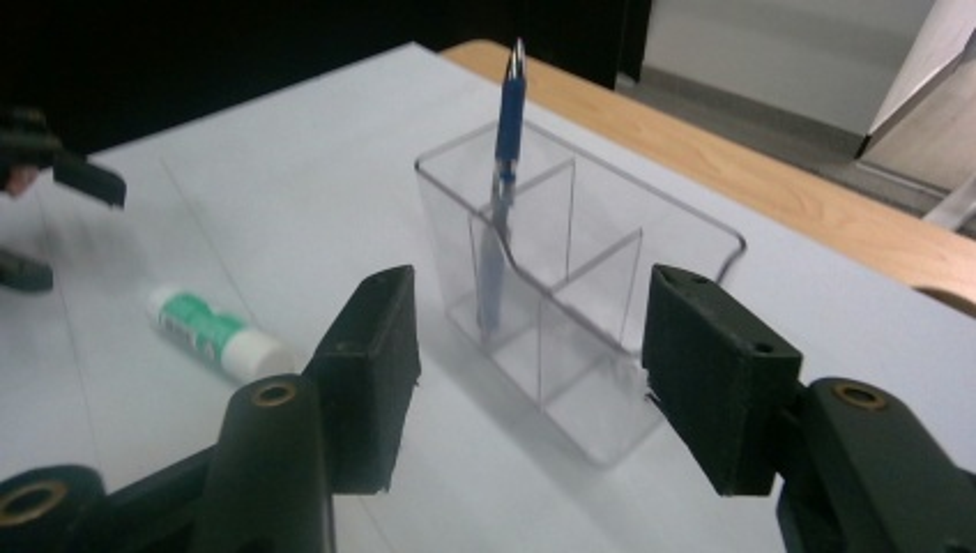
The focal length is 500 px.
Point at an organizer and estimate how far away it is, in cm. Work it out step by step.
Location: (597, 224)
Opposite edges: (500, 366), (604, 161)
Apparent span = √((604 − 500)² + (366 − 161)²) = 230 px
Actual span ≈ 11.1 cm
Depth = focal length × actual span / apparent span = 500 × 11.1 / 230 = 24.1 cm
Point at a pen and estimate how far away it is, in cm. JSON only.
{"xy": [514, 86], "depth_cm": 22.8}
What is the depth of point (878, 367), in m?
0.247
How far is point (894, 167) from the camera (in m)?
1.386
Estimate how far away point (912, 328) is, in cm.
26.2
